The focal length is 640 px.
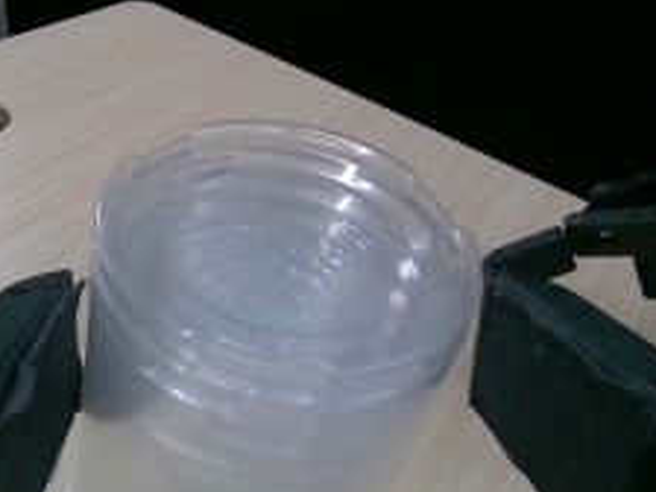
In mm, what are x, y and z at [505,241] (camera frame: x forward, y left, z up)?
(428, -109, 2)

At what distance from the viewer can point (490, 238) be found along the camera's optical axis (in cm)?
42.7

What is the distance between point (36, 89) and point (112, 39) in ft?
0.350

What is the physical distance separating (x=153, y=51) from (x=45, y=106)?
12.8 centimetres

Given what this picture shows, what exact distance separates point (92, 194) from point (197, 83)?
0.552 feet

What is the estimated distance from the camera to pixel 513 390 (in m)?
0.096

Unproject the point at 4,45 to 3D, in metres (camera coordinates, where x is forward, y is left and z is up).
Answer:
(0.480, 0.259, 0.163)

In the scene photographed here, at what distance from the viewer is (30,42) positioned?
19.38 inches

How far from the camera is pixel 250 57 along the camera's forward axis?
55.2 centimetres

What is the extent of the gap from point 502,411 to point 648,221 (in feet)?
0.712

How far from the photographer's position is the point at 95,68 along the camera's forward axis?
48.2 cm

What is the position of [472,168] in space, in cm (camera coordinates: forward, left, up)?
(49.1, -10.2, 5.6)

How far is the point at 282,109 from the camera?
49.6cm

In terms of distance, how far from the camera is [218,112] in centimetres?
47.1

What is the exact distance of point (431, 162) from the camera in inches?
19.03

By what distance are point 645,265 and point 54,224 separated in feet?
0.960

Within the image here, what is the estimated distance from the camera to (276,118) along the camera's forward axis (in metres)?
0.483
